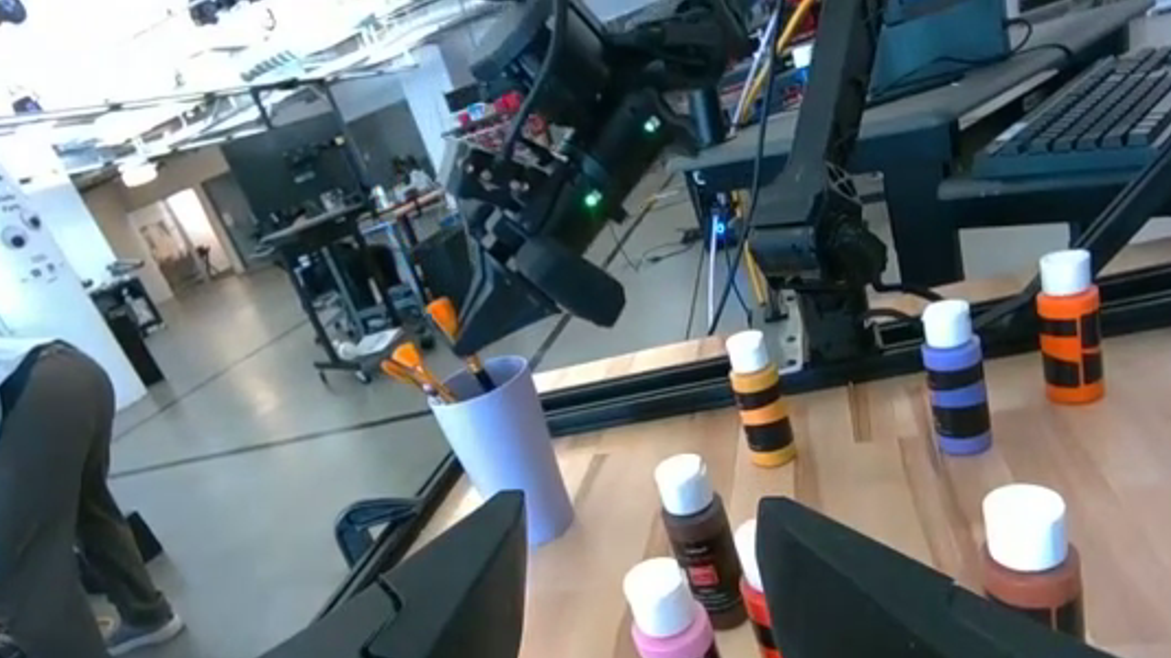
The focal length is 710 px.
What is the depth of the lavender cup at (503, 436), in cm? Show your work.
Actual size ≈ 13.4 cm
Edge pixels: (473, 375), (554, 536)
Size in pixels = √((554 − 473)² + (536 − 375)²) = 180 px
Depth = focal length × actual size ÷ size in pixels = 710 × 13.4 ÷ 180 = 52.9 cm
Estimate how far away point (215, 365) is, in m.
5.36
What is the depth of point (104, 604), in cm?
264.8
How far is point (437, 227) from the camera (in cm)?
480.3
